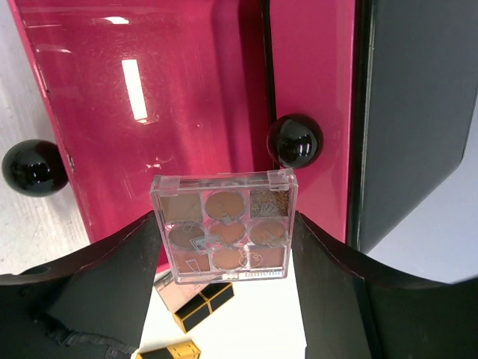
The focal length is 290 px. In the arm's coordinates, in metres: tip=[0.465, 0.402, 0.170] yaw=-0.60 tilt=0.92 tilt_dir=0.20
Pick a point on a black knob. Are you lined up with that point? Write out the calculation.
Black knob: at (33, 171)
Going straight down, the gripper lands at: (226, 216)
Error right in the image ≈ -0.071 m
Error up in the image ≈ 0.022 m
Image right, in the arm's axes = (cos(yaw), sin(yaw)) = (cos(-0.60), sin(-0.60)) = (0.825, -0.565)
Image up, in the arm's axes = (-sin(yaw), cos(yaw)) = (0.565, 0.825)
Move = error right × image right + error up × image up = -0.071 × (0.825, -0.565) + 0.022 × (0.565, 0.825) = (-0.046, 0.058) m
Goal = tip + move = (0.465, 0.402) + (-0.046, 0.058) = (0.419, 0.460) m
Length of the move = √((-0.046)² + 0.058²) = 0.074 m
Lined up (within 0.02 m)? 0.074 ≥ 0.02, so no
